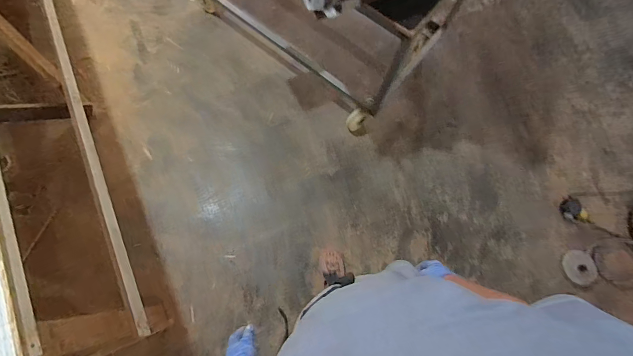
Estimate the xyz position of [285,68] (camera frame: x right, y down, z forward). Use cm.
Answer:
(-15.4, -54.8, 163.8)

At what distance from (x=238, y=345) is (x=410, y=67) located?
54.83 inches

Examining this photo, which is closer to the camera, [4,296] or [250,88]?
[4,296]

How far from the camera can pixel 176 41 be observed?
161.8cm

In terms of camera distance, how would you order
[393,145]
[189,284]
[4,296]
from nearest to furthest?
[4,296] < [189,284] < [393,145]

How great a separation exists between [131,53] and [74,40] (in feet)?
0.93

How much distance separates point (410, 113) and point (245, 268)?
1.05 meters

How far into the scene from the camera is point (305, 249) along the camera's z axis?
1420 mm

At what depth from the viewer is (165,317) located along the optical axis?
4.314 ft

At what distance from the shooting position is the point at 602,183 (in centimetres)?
171.2

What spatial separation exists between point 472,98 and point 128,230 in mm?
1666

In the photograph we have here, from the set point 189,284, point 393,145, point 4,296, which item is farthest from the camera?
point 393,145

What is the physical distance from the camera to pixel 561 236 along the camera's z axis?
1395 mm

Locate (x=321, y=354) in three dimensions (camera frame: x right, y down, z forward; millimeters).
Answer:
(5, 167, 309)

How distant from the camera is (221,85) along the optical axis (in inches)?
61.86

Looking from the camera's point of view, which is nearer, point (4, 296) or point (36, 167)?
point (4, 296)

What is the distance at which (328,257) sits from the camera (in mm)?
1388

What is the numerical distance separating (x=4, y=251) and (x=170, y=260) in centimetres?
78.8

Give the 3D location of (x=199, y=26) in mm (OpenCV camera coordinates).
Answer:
(-591, -763, 1650)

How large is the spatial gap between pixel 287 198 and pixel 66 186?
100.4 cm

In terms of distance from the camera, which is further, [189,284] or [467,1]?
[467,1]

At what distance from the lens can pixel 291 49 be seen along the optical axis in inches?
61.11

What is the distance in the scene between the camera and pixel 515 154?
5.145ft
